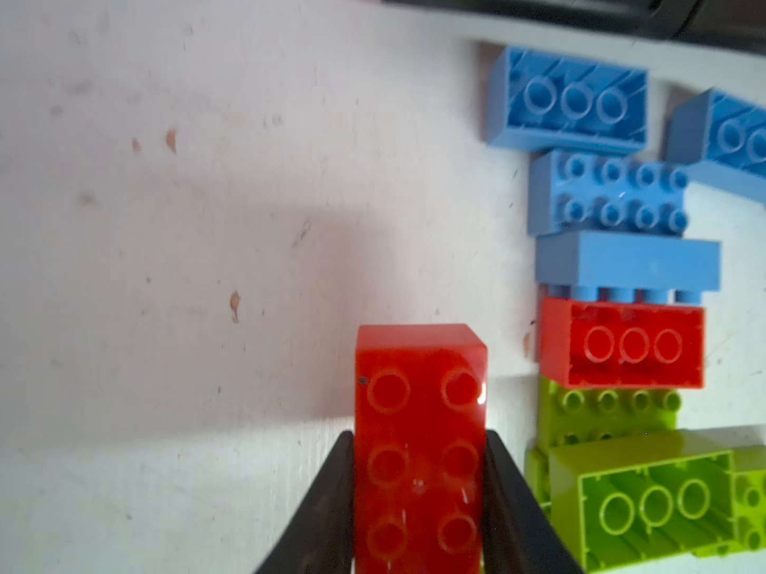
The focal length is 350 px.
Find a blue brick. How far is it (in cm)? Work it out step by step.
Location: (558, 100)
Edges: (564, 147), (572, 57)
Apparent size = √((572 − 564)² + (147 − 57)²) = 90 px
Actual size ≈ 3.4 cm
Depth = focal length × actual size / apparent size = 350 × 3.4 / 90 = 13.2 cm
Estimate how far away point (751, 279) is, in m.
0.18
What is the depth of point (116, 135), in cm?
13.2
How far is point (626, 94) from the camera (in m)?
0.15
